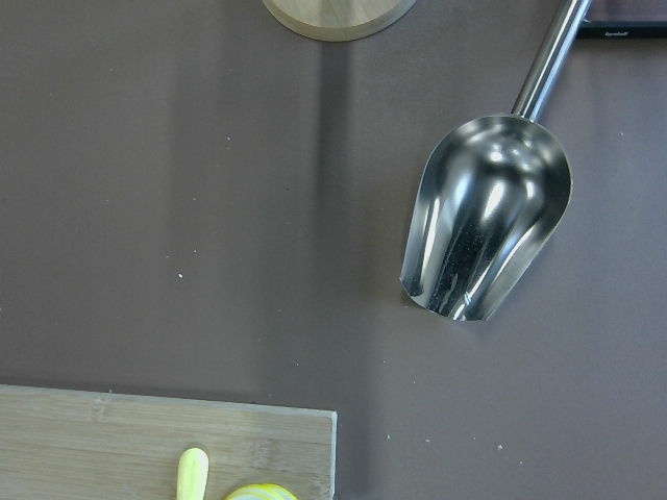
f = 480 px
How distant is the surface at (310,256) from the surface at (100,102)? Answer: around 9.0 inches
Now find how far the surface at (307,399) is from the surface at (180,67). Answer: around 11.6 inches
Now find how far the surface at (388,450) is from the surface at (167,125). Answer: around 12.5 inches
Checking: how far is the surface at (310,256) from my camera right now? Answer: around 15.1 inches
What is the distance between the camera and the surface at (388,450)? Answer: around 14.3 inches
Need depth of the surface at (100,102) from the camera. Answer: around 16.4 inches
